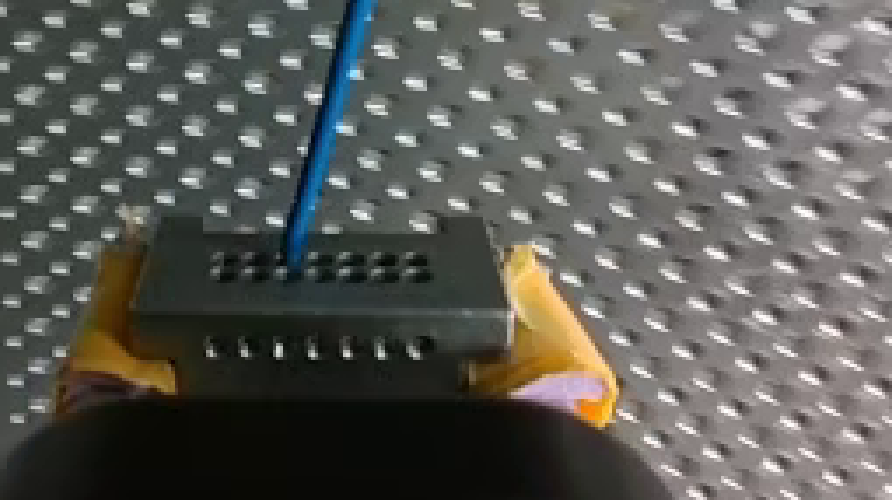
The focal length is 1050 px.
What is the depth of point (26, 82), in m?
0.356
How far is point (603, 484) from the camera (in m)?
0.076
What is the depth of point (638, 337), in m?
0.348
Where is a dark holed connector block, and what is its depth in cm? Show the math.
Location: (369, 323)
Opposite edges: (131, 307), (508, 307)
Size in the image = 508 - 131 = 377 px
Physical size: about 4.1 cm
Distance from the camera = focal length * physical size / size in the image = 1050 * 4.1 / 377 = 11.4 cm
